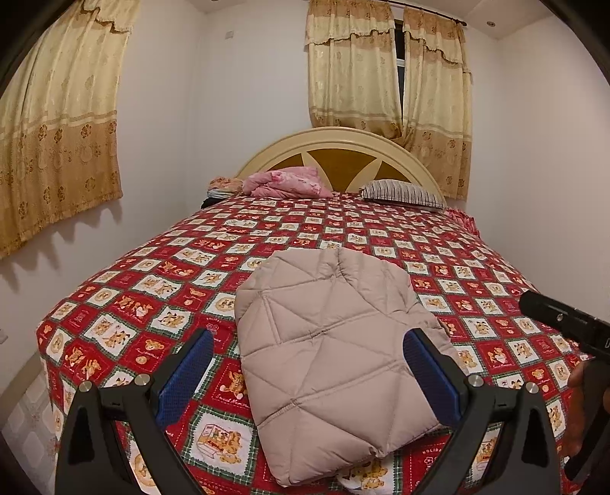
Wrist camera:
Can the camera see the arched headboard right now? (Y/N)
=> Y
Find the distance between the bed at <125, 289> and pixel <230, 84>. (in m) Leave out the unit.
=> 2.04
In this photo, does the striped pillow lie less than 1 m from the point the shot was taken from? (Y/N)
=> N
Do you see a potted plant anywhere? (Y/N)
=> N
